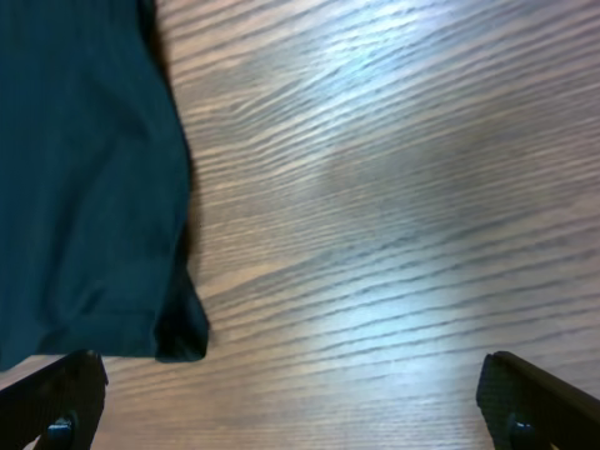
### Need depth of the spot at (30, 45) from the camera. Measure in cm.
23 cm.

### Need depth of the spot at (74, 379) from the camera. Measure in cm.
8 cm.

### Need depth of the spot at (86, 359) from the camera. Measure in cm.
9 cm.

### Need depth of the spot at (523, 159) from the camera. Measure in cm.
19 cm.

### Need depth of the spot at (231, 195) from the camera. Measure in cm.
23 cm.

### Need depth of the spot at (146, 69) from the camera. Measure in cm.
22 cm.

